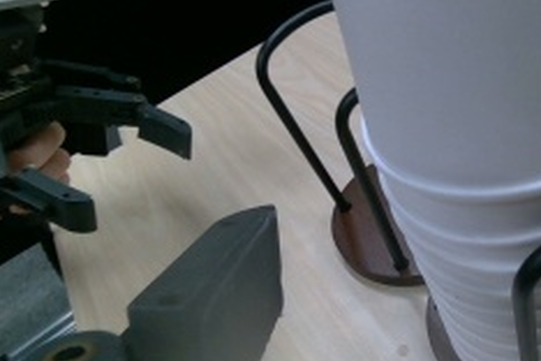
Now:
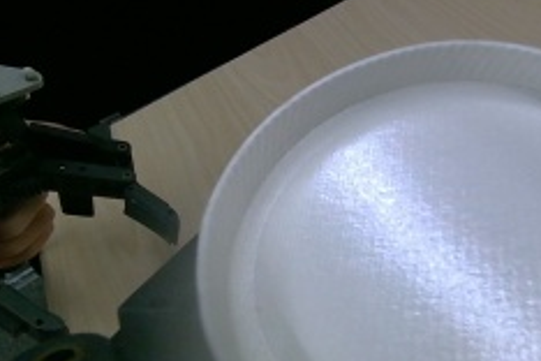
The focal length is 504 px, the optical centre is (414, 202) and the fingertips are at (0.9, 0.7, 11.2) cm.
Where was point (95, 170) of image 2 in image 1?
[108, 94]
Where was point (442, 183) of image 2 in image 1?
out of view
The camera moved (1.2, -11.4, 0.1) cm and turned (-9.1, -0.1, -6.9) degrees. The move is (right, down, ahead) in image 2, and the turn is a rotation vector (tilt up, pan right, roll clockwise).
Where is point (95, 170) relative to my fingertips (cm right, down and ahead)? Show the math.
Same point in image 1: (108, 94)
Lens distortion: small
Without the rotation = (108, 94) rotated by (9.1, 0.1, 6.9) degrees = (113, -32)
Disparity in y = -32 - 170 = -202 px
Pixels from centre = -32 - 202 = -234 px
Depth = (focal length · move down - pixels from centre · move ahead) / disparity = (504 · (-11.4) - (-234) · 0.1) / (-202) = (-5745.6 - (-23.4)) / (-202) = -5722.2 / (-202) = 28.3 cm
Right of the camera ≈ -18.0 cm
Down from the camera ≈ -1.9 cm
From the fingertips = (right, down, depth) - fingertips = (-18.0, -1.9, 28.3) - (0.9, 0.7, 11.2) = (-18.9, -2.6, 17.1) cm
If I closed now, would that point be between the fingertips? no
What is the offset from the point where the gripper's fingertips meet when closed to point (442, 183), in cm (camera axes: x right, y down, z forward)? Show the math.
Same point in image 1: out of view, so can't triangulate
Estimated depth ≈ 8.2 cm
Right of the camera = (x - centre x) · depth / focal length = (442 - 414) · 8.2 / 504 = 0.5 cm
Down from the camera = (y - centre y) · depth / focal length = (183 - 202) · 8.2 / 504 = -0.3 cm
From the fingertips = (right, down, depth) - fingertips = (0.5, -0.3, 8.2) - (0.9, 0.7, 11.2) = (-0.4, -1.0, -3.0) cm
If I closed now, would that point be between the fingertips? no
